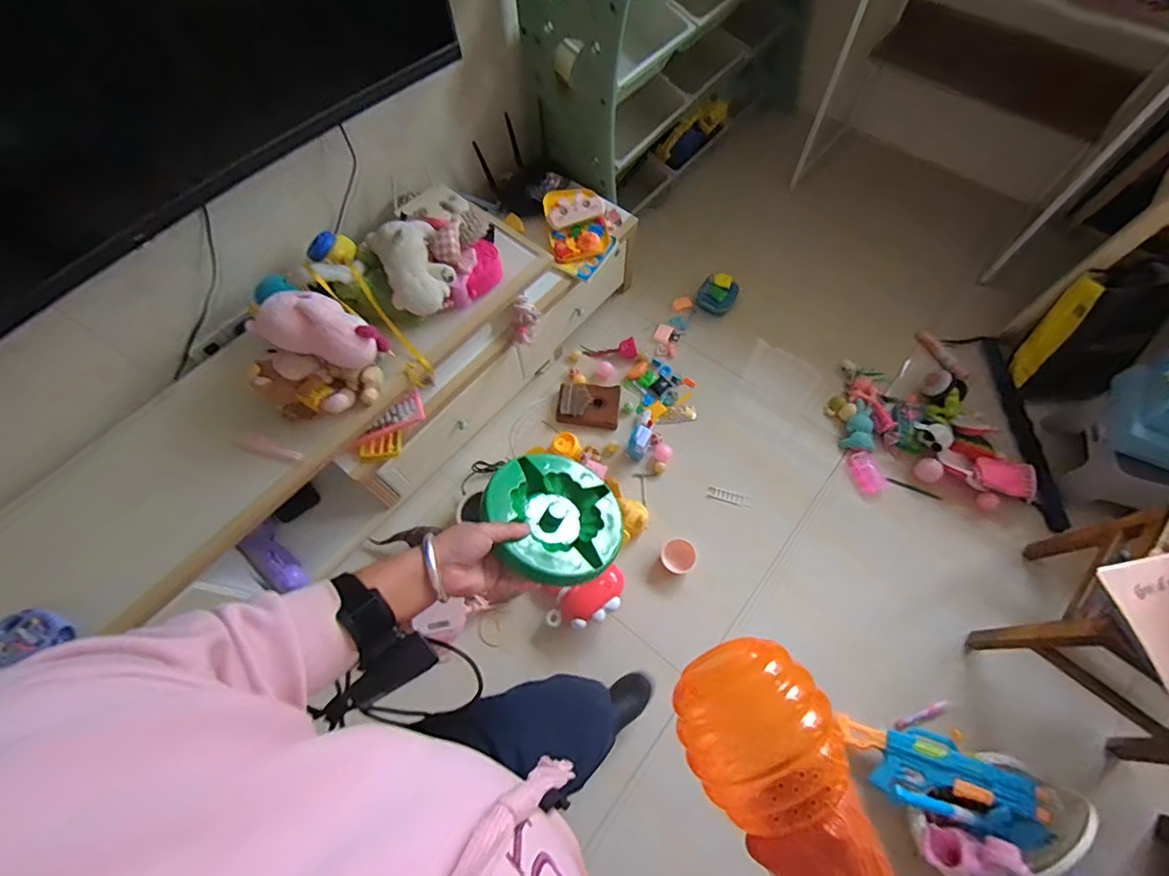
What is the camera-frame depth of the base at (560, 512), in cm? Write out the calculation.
Edge pixels: (481, 518), (622, 518)
Real span across the line of sight ≈ 15.8 cm
Apparent span = 622 − 481 = 141 px
Focal length ≈ 510 px
Distance = focal length × real span / apparent span = 510 × 15.8 / 141 = 57.1 cm
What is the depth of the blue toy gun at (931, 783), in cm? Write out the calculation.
Edge pixels: (839, 724), (1051, 837)
Real span across the line of sight ≈ 48.5 cm
Apparent span = √((1051 − 839)² + (837 − 724)²) = 240 px
Distance = focal length × real span / apparent span = 510 × 48.5 / 240 = 103.1 cm
